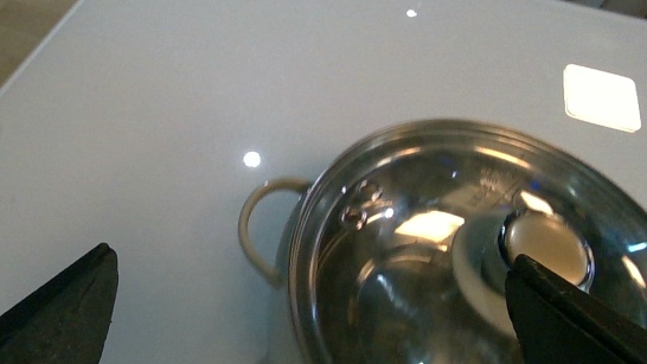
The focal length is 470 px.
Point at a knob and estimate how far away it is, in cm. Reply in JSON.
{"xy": [546, 248], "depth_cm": 21.7}
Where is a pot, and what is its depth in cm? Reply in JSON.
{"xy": [296, 350], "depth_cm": 25.5}
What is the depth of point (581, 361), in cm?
8.0
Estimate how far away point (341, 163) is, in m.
0.309
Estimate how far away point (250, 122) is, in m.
0.508
